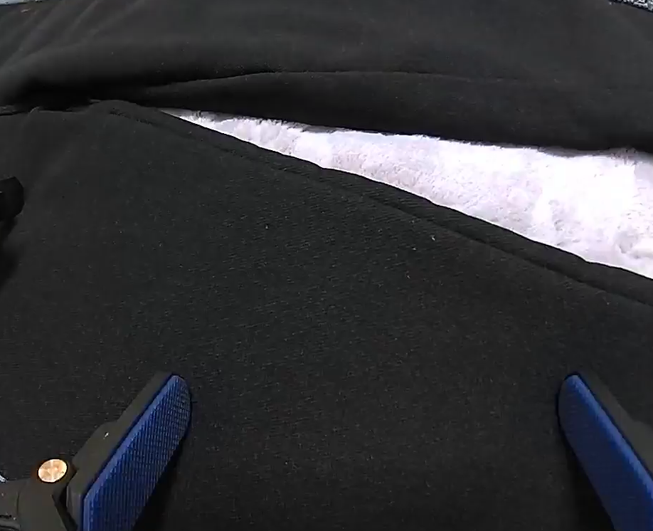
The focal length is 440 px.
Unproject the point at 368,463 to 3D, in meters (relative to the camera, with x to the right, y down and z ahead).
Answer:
(0.010, 0.053, 0.107)

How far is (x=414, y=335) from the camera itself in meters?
0.122

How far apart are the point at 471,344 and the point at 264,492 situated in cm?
7.1

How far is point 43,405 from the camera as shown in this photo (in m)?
0.128

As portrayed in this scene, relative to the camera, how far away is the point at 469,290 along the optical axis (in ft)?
0.410

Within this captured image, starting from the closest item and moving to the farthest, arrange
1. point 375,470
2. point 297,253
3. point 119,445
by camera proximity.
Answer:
point 119,445
point 375,470
point 297,253

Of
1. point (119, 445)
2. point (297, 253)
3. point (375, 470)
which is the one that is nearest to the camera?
point (119, 445)

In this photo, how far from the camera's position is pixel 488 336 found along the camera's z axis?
0.388ft

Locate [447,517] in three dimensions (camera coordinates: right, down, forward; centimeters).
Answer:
(3.0, 6.6, 9.7)

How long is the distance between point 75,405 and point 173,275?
5.9 cm

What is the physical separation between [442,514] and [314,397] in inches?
1.88

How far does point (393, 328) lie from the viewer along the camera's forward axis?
12.4 centimetres

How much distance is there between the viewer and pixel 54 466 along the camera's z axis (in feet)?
0.244

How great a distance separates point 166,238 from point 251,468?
0.083m

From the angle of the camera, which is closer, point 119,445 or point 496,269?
point 119,445

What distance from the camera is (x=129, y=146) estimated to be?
0.554 ft

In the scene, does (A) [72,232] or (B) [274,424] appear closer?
(B) [274,424]

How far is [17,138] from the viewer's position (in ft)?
0.593

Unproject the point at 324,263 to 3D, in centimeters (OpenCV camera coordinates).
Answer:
(-0.1, -0.1, 13.7)

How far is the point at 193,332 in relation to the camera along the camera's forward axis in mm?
132

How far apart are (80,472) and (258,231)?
3.70 inches

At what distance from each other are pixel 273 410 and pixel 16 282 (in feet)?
0.410

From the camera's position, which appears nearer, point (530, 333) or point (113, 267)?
point (530, 333)
